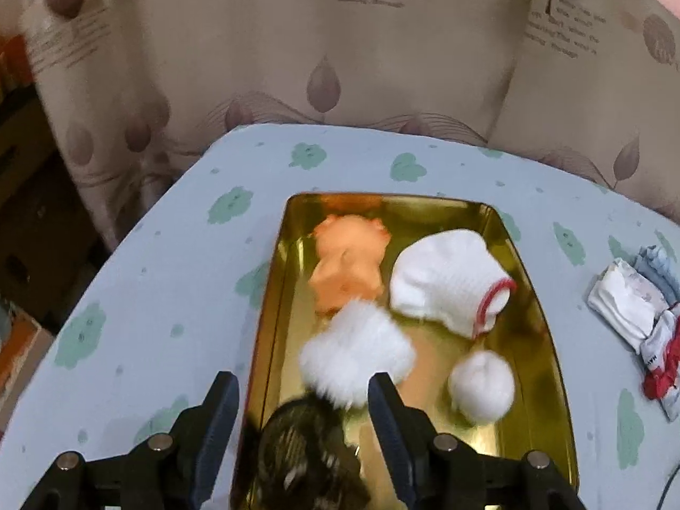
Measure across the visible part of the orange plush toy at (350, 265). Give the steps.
Actual size ≈ 4.3 cm
Edges: (316, 263), (380, 268)
Size in pixels = √((380 - 316)² + (268 - 263)²) = 64 px
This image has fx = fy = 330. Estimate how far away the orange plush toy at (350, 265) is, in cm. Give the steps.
Depth = focal length × actual size / size in pixels = 330 × 4.3 / 64 = 22.2 cm
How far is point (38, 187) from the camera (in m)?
0.514
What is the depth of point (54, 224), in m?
0.591
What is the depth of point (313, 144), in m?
0.408
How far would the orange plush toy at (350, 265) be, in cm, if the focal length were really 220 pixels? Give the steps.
Depth = focal length × actual size / size in pixels = 220 × 4.3 / 64 = 14.8 cm
